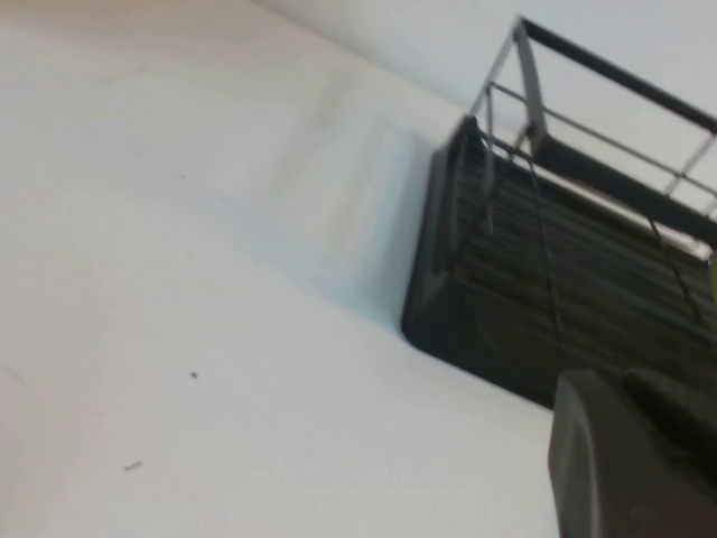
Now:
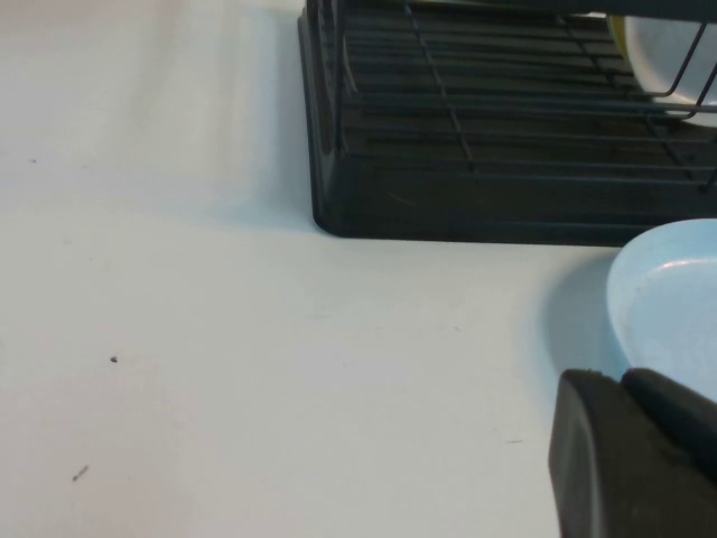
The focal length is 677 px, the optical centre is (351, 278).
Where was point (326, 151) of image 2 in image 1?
[434, 271]
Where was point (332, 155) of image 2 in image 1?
[443, 276]
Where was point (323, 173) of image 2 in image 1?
[425, 287]
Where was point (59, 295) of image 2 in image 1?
[165, 299]
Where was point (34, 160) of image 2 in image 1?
[180, 178]
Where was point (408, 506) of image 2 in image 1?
out of view
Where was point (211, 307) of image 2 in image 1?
[288, 364]
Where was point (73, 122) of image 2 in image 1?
[222, 160]
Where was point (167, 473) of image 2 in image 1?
[207, 497]
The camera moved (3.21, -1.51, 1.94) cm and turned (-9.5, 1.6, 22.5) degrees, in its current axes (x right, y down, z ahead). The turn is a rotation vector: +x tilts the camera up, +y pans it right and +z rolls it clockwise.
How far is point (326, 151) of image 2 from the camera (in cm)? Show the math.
Same point in image 1: (434, 271)
Lens distortion: small
Corrected for the turn = (434, 271) rotated by (9.5, -1.6, -22.5) degrees = (386, 132)
Disparity in x = 386 - 326 = 60 px
Pixels from centre = 386 - 351 = 35 px
Depth = (focal length · move right - pixels from centre · move ahead) / disparity = (677 · 3.21 - 35 · 1.94) / 60 = (2173.17 - 67.9) / 60 = 2105.27 / 60 = 35.1 cm
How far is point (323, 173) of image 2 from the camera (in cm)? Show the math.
Same point in image 1: (425, 287)
Lens distortion: small
Corrected for the turn = (425, 287) rotated by (9.5, -1.6, -22.5) degrees = (383, 151)
Disparity in x = 383 - 323 = 60 px
Pixels from centre = 383 - 351 = 32 px
Depth = (focal length · move right - pixels from centre · move ahead) / disparity = (677 · 3.21 - 32 · 1.94) / 60 = (2173.17 - 62.08) / 60 = 2111.09 / 60 = 35.2 cm
